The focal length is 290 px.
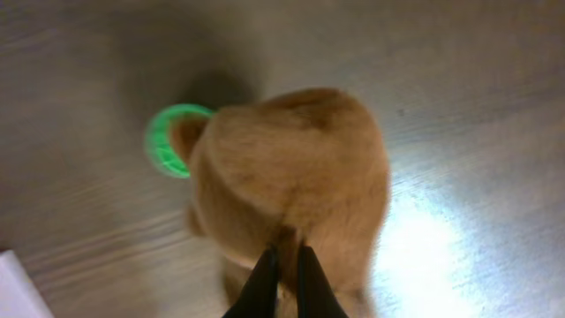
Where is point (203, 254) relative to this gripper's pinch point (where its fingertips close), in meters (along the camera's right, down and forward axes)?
(-0.066, 0.049, 0.154)

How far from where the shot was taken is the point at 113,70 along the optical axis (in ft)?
0.686

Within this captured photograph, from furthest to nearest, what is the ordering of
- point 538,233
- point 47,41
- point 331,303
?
point 538,233 > point 47,41 > point 331,303

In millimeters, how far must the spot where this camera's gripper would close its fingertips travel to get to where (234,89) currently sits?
157

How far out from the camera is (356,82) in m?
0.228

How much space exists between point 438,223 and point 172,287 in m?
0.249

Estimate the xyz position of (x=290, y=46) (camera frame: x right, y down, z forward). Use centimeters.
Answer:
(0.8, -8.5, 21.7)

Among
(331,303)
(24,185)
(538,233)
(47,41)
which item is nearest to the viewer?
(331,303)

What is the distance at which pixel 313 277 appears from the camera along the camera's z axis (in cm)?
7.1

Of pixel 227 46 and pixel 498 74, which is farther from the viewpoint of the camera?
pixel 498 74

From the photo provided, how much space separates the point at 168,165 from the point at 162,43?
8.9cm

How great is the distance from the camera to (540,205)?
0.270 meters

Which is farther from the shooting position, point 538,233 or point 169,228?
point 538,233

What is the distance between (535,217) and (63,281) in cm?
43.4

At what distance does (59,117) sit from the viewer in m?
0.213

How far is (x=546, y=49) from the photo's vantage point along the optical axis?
237mm

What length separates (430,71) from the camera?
0.761ft

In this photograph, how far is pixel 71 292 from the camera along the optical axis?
24.5 cm

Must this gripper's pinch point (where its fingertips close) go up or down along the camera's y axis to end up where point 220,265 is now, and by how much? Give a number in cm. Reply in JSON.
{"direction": "down", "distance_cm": 6.0}

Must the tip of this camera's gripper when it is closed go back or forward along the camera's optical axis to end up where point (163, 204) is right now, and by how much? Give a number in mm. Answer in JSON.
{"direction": "forward", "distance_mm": 141}

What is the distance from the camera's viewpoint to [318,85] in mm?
226

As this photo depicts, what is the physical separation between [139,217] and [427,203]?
251mm

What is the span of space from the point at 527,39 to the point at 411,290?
0.243 m

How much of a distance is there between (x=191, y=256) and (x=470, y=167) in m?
0.259

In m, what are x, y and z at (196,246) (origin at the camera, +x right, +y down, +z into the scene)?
(-0.072, 0.077, 0.247)

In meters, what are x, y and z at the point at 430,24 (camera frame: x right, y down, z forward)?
(0.118, -0.105, 0.224)

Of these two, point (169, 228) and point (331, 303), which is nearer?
point (331, 303)
